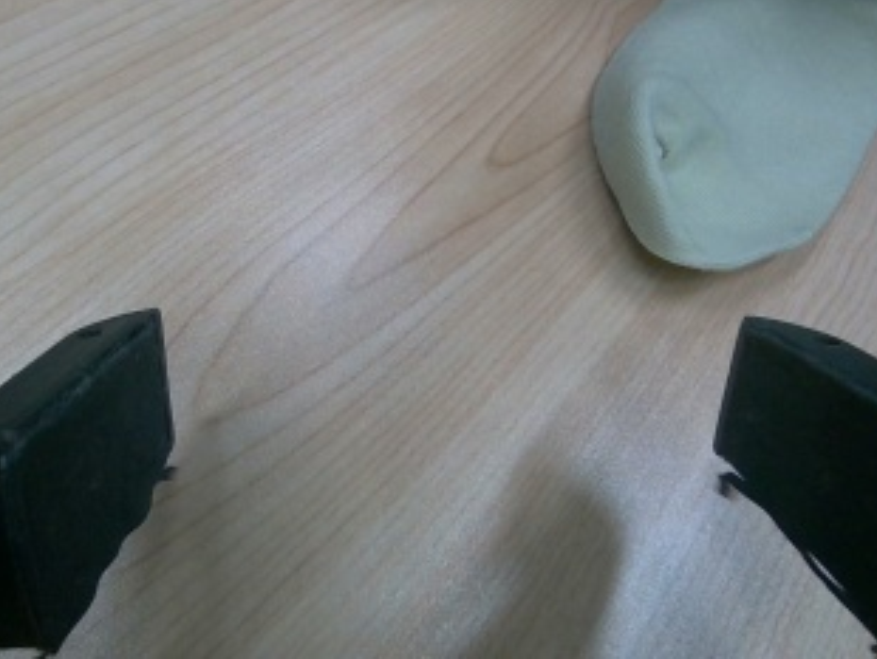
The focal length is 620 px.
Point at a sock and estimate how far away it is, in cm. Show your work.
Location: (751, 86)
Opposite edges: (653, 13), (853, 170)
Span in pixels = sqrt((853 - 653)**2 + (170 - 13)**2) = 254 px
Physical span ~ 7.0 cm
Distance from the camera = focal length * physical span / span in pixels = 620 * 7.0 / 254 = 17.1 cm
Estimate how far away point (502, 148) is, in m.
0.150
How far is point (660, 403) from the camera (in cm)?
12.2
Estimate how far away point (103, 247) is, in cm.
12.0
